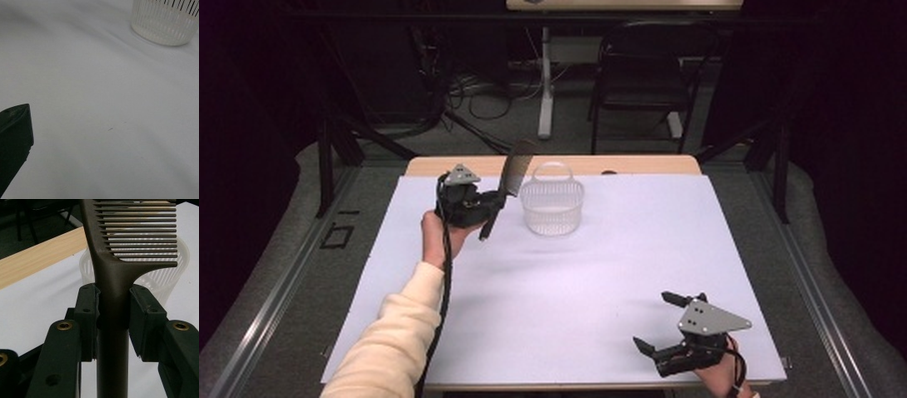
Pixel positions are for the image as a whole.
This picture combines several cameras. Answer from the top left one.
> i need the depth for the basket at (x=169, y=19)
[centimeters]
29.7 centimeters
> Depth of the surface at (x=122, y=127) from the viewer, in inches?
7.4 inches
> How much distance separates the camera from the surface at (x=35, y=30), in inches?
12.8 inches
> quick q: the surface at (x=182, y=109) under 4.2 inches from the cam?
no
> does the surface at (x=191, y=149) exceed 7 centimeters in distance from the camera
yes
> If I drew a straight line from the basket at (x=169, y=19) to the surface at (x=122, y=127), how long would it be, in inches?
8.6 inches
